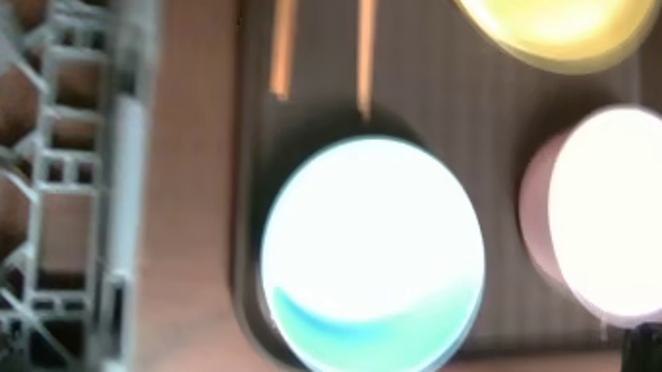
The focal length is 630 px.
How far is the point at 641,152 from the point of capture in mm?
394

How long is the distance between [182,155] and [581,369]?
0.29 metres

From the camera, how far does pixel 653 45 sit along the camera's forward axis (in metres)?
0.44

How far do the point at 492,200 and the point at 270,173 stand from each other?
0.14 m

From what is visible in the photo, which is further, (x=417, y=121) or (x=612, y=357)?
(x=612, y=357)

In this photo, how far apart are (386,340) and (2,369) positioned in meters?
0.28

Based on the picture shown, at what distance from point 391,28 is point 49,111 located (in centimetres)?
19.8

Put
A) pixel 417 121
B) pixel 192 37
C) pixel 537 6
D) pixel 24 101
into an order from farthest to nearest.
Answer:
1. pixel 537 6
2. pixel 417 121
3. pixel 192 37
4. pixel 24 101

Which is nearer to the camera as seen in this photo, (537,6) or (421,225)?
(421,225)

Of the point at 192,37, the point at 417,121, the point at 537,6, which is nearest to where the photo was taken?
the point at 192,37

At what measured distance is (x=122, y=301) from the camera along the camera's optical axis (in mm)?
231

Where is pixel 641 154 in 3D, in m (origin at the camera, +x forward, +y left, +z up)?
(0.394, -0.193, 0.020)

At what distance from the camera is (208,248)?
339mm

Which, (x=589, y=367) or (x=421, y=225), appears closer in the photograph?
(x=421, y=225)

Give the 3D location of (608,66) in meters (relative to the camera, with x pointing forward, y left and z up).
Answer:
(0.430, -0.190, 0.082)

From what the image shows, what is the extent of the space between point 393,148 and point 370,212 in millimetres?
53

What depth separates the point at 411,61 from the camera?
14.92 inches

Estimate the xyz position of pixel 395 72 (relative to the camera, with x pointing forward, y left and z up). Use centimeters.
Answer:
(37.5, -3.9, 6.8)

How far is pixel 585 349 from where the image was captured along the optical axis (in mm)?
417

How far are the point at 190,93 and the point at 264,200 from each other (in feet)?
0.23

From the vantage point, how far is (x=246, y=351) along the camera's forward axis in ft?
1.14

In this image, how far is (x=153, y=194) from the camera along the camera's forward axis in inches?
12.96

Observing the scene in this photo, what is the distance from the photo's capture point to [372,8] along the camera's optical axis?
37.0 cm
